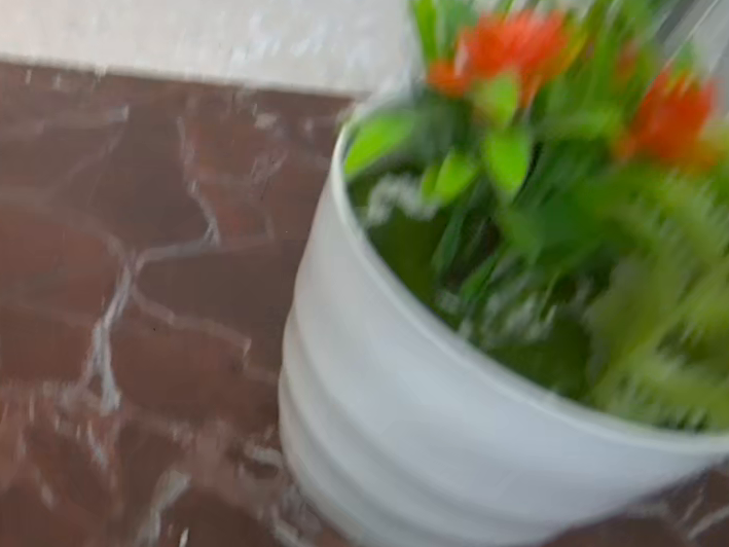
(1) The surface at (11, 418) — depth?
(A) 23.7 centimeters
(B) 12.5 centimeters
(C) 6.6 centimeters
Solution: (A)
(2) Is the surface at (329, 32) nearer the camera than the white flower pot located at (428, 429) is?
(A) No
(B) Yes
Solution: (A)
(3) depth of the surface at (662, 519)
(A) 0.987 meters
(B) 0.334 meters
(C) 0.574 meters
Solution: (B)
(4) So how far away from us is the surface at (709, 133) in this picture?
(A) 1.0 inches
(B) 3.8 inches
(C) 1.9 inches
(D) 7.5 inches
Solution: (D)
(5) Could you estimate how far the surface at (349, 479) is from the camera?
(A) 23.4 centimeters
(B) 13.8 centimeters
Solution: (A)
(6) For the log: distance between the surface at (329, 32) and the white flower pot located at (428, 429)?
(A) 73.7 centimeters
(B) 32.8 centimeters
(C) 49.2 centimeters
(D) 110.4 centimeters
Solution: (B)
